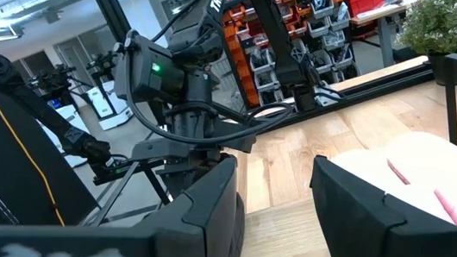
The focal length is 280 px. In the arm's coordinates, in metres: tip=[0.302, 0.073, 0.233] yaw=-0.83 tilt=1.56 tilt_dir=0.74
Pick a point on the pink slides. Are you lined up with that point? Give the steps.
Pink slides: at (452, 179)
Where the gripper would land if it went straight down: below the image
Offset right in the image ~ 0.138 m
Offset up in the image ~ 0.126 m
Image right, in the arm's axes = (cos(yaw), sin(yaw)) = (cos(-0.83), sin(-0.83)) = (0.675, -0.738)
Image up, in the arm's axes = (-sin(yaw), cos(yaw)) = (0.738, 0.675)
Move = offset right * image right + offset up * image up = 0.138 * (0.675, -0.738) + 0.126 * (0.738, 0.675) = (0.186, -0.017) m
Target = tip + move = (0.302, 0.073) + (0.186, -0.017) = (0.488, 0.056) m
Length of the move = sqrt(0.186**2 + (-0.017)**2) = 0.187 m
Lined up (within 0.02 m)? 0.187 >= 0.02, so no
